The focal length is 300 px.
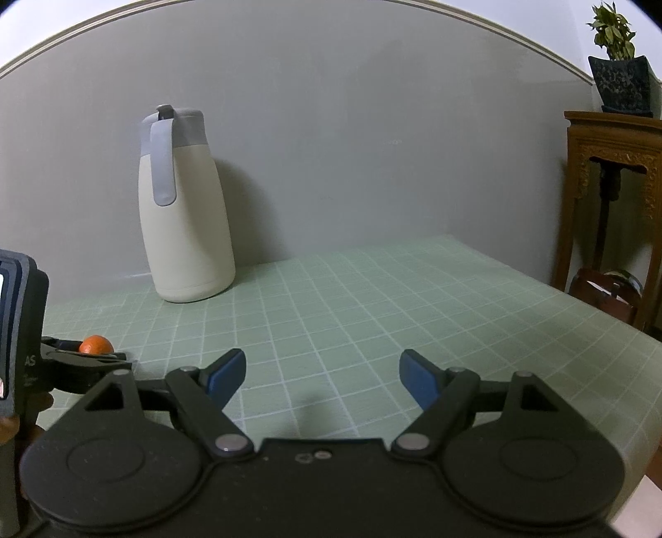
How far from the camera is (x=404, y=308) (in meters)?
0.340

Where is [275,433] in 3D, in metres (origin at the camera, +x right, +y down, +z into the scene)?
(-0.032, 0.103, 0.189)

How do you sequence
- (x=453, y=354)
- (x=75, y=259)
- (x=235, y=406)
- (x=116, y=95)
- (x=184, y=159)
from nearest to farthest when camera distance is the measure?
(x=235, y=406)
(x=453, y=354)
(x=184, y=159)
(x=116, y=95)
(x=75, y=259)

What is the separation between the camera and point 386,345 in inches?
10.91

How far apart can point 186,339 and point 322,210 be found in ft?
1.079

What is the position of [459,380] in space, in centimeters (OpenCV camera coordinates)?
(4.1, 3.0, 8.4)

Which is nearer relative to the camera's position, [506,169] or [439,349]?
[439,349]

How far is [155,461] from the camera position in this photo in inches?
1.79

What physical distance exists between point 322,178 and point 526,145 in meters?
0.551

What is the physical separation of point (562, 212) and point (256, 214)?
86.4 centimetres

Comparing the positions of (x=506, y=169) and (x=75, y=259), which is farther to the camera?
(x=506, y=169)

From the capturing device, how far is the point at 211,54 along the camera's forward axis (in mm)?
395

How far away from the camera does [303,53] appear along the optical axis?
0.432 m

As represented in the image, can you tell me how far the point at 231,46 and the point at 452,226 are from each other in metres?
0.563

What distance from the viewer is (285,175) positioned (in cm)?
49.9

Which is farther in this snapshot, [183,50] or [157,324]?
[183,50]

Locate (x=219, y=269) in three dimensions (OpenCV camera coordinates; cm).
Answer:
(-14.2, -1.6, 40.9)

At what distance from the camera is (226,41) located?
0.392 metres

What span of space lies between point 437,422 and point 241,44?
58.0cm

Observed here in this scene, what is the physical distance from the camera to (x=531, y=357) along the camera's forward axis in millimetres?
225

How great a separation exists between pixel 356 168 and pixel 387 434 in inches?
18.03

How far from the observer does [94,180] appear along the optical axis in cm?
41.1

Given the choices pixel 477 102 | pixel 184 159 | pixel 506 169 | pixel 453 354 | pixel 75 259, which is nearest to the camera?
pixel 453 354
